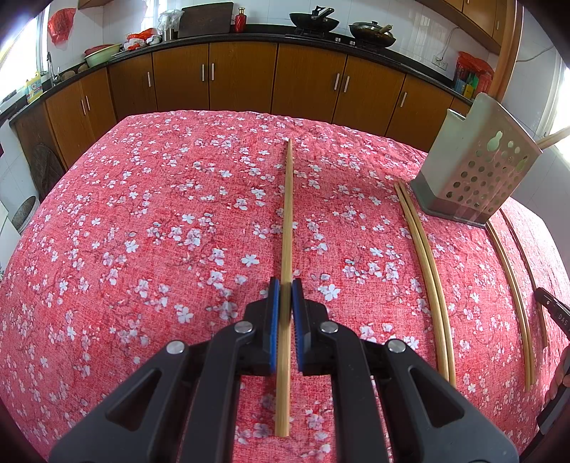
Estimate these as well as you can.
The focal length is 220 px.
**For this image, determine the depth of the surface at (274, 154). (in millimeters) No need to be exact. Tell me briefly.**
218 mm.

**For this image, determine the depth of the surface at (182, 327). (in millimeters) No need to be exact. Tell me briefly.**
104 mm.

**For this image, determine the depth of the surface at (200, 211). (in millimeters) No need to be exact. Tell me briefly.**
157 mm.

